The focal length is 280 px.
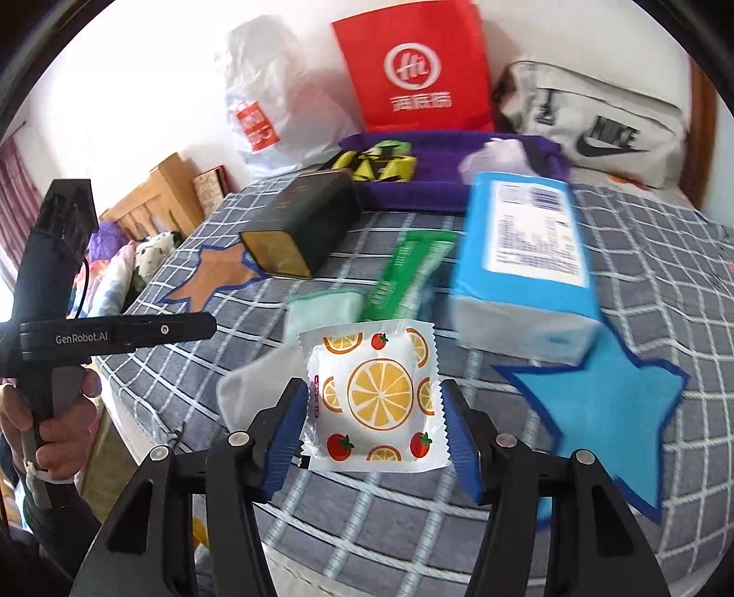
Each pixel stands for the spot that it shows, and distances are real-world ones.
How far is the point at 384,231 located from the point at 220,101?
71.3cm

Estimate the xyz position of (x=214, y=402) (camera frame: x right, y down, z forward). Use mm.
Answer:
(-135, 76, 204)

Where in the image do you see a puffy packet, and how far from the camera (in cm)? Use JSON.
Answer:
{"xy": [374, 395], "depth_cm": 10.9}

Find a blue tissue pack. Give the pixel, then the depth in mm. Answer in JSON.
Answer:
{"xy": [523, 262], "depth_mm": 148}

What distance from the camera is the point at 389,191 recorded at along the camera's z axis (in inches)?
11.51

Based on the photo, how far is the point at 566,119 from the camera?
0.893ft

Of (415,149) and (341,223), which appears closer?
(341,223)

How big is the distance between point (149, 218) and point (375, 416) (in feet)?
4.812

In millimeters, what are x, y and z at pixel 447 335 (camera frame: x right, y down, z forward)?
(53, 16, 198)

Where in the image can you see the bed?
(665, 285)

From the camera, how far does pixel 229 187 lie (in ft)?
2.589

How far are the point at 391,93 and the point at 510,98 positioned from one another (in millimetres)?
201

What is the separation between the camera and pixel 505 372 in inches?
6.56

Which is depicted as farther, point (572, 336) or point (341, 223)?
point (341, 223)

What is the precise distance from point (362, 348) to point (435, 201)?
22.1 cm

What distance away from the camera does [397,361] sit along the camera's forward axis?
11.3 centimetres

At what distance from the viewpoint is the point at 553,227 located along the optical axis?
0.161 meters

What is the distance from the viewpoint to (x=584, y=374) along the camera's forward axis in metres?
0.147

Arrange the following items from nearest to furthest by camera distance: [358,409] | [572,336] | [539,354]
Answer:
1. [358,409]
2. [572,336]
3. [539,354]

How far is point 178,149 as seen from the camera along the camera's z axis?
0.713 meters
